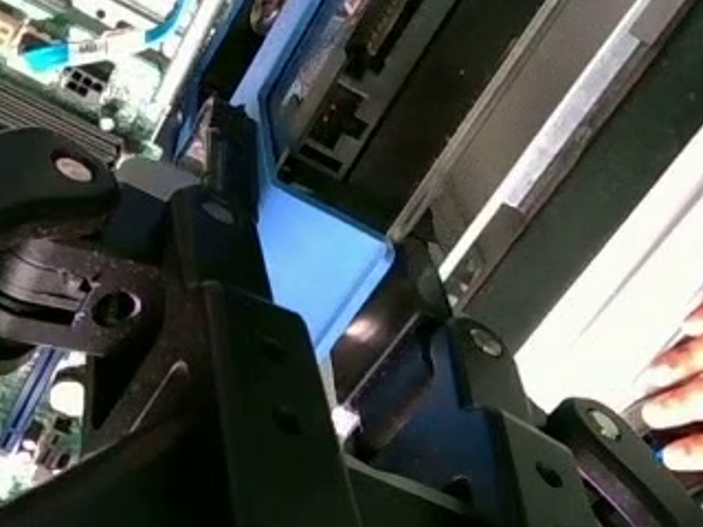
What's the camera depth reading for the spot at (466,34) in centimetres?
14.3 centimeters.
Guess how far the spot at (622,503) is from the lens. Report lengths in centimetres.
11.4 centimeters.
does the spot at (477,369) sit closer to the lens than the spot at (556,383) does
Yes.
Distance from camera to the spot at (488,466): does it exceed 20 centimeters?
No.
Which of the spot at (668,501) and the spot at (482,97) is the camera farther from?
The spot at (482,97).
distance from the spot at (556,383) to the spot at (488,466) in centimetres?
36.1 centimeters.
